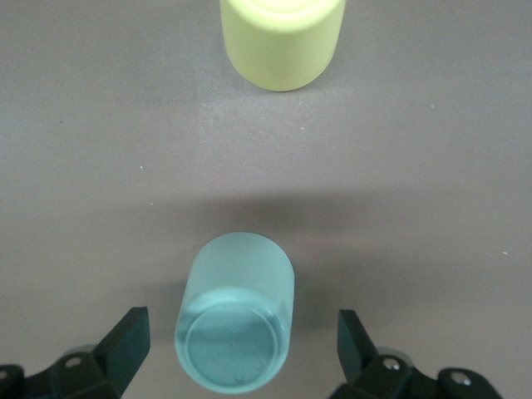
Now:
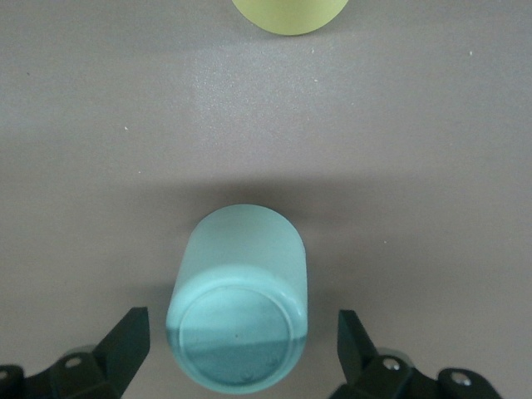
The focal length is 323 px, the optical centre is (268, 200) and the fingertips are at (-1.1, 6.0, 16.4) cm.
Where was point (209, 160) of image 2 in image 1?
[211, 191]
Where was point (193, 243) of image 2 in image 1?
[198, 263]
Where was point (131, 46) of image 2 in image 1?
[147, 100]
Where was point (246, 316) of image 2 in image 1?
[239, 329]
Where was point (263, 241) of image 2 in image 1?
[255, 266]
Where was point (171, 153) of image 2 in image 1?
[179, 187]
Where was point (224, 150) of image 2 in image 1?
[225, 185]
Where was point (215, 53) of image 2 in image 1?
[217, 106]
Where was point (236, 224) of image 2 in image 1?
[234, 249]
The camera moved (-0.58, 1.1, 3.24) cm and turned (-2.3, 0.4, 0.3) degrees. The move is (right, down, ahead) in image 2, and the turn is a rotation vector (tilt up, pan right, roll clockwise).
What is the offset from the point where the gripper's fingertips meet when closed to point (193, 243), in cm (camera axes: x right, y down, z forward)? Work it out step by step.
Same point in image 1: (198, 263)
Lens distortion: small, but the shift is too small to rely on once the turn is undone
Depth by eye ≈ 16.9 cm
Right of the camera = (x - centre x) × depth / focal length = (193 - 268) × 16.9 / 323 = -3.9 cm
Down from the camera = (y - centre y) × depth / focal length = (243 - 200) × 16.9 / 323 = 2.2 cm
Offset = (right, down, depth) - fingertips = (-3.9, 2.2, 16.9) - (-1.1, 6.0, 16.4) = (-2.8, -3.8, 0.5) cm
Would closing now pinch that exact spot? no
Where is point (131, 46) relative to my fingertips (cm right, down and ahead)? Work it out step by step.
Same point in image 1: (147, 100)
Lens distortion: small
With the camera's turn undone = (147, 100) rotated by (2.3, -0.4, -0.3) degrees = (142, 86)
Disparity in y = 86 - 46 = 40 px
Pixels from centre = 86 - 200 = -114 px
Depth = (focal length × move down - pixels from centre × move ahead) / disparity = (323 × 1.1 - (-114) × 3.24) / 40 = (355.3 - (-369.36)) / 40 = 724.66 / 40 = 18.1 cm
Right of the camera = (x - centre x) × depth / focal length = (131 - 268) × 18.1 / 323 = -7.7 cm
Down from the camera = (y - centre y) × depth / focal length = (46 - 200) × 18.1 / 323 = -8.6 cm
Offset = (right, down, depth) - fingertips = (-7.7, -8.6, 18.1) - (-1.1, 6.0, 16.4) = (-6.6, -14.6, 1.7) cm
Would closing now pinch that exact spot? no
